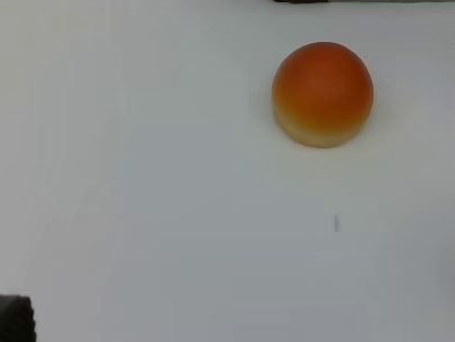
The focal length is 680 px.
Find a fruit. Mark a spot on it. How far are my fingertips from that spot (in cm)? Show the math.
Where the fingertips would meet: at (257, 313), depth ≈ 12.4 cm
Fruit: at (323, 94), depth ≈ 42.4 cm
Ahead = object depth - fingertip depth = 42.4 - 12.4 = 30.0 cm
Right of the fingertips ≈ 4.9 cm
Down from the fingertips ≈ -6.2 cm
Straight-line distance = √(ahead² + right² + down²) = √(30.0² + 4.9² + (-6.2)²) = 31.0 cm
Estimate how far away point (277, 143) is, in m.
0.455
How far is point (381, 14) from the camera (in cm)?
52.4
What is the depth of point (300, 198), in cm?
43.1
